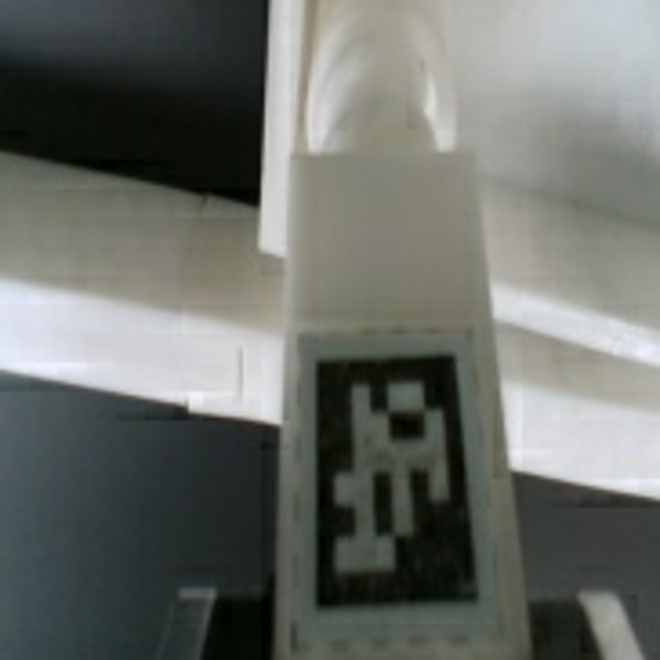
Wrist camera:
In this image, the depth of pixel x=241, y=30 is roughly 6.0in.
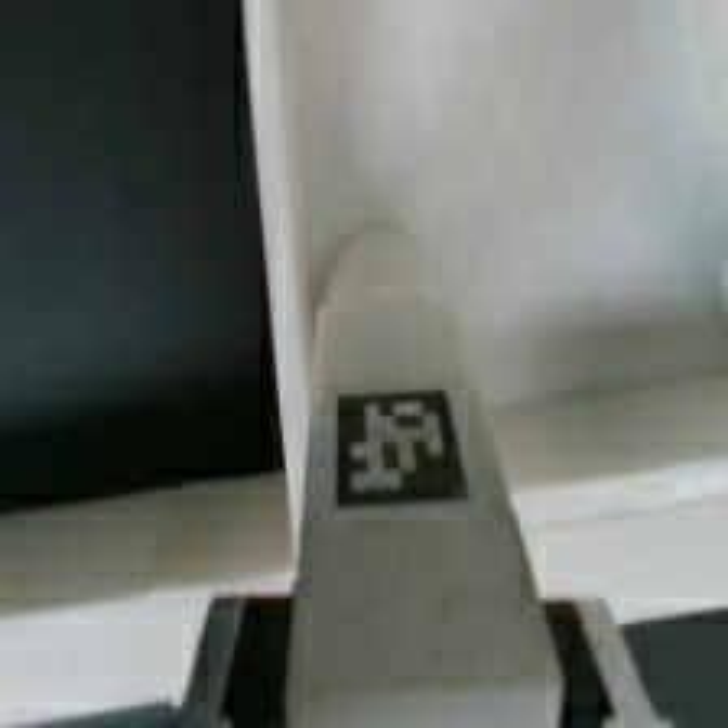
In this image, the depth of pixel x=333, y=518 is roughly 2.8in.
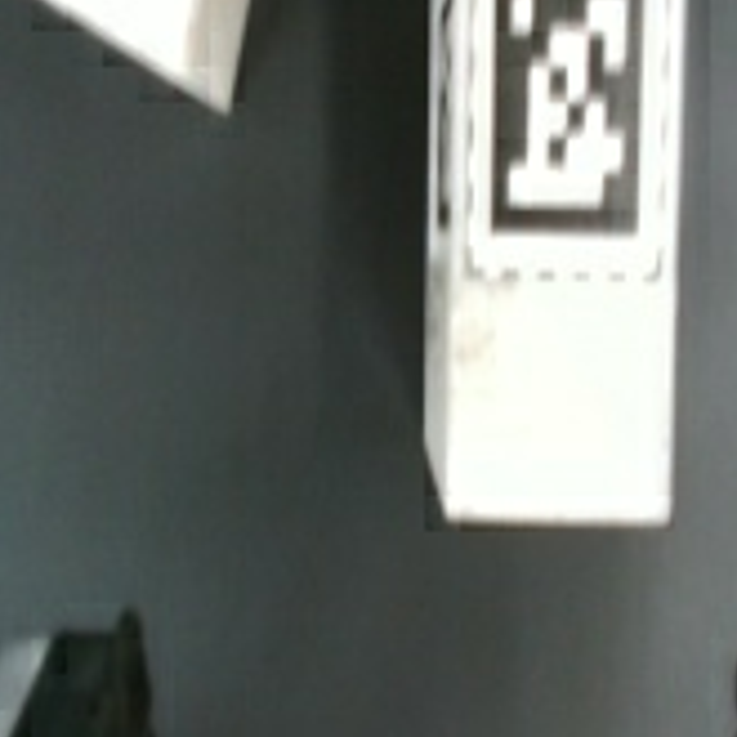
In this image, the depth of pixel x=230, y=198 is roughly 4.7in.
